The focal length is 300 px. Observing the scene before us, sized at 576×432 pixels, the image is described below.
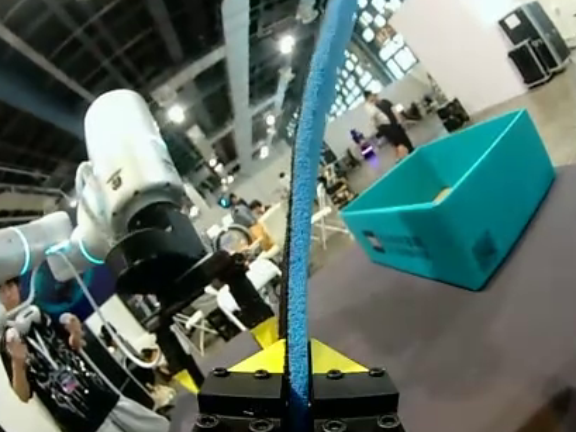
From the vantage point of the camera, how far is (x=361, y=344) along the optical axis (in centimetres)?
42.5

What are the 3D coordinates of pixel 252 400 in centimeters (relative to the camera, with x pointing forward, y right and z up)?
(6.9, -1.0, -5.0)

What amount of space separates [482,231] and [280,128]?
7.766 metres

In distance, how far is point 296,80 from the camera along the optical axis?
764.4cm

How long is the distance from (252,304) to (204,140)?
790.8cm

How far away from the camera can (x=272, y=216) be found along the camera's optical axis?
115.39 inches

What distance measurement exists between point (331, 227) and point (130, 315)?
11.660 ft

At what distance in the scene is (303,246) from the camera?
0.282 ft

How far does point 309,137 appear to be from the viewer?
8.1cm

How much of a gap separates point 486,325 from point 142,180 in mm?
411

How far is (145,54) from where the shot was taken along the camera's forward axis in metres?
4.979

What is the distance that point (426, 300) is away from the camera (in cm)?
40.6

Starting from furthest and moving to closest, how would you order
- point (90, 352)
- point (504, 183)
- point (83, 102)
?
point (83, 102), point (90, 352), point (504, 183)

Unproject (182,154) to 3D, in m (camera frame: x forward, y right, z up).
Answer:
(7.468, -2.820, 1.671)

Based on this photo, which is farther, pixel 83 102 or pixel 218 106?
pixel 218 106

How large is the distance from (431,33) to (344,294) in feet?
19.946

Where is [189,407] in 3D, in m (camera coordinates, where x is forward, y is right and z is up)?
(0.594, -0.251, -0.468)

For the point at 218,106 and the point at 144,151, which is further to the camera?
the point at 218,106

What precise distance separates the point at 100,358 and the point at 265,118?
684.8 centimetres

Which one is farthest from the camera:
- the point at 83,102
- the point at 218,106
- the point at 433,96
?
the point at 218,106

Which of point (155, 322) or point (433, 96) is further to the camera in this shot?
point (433, 96)

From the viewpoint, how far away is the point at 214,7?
4902 mm

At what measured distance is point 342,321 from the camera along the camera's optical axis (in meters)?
0.527
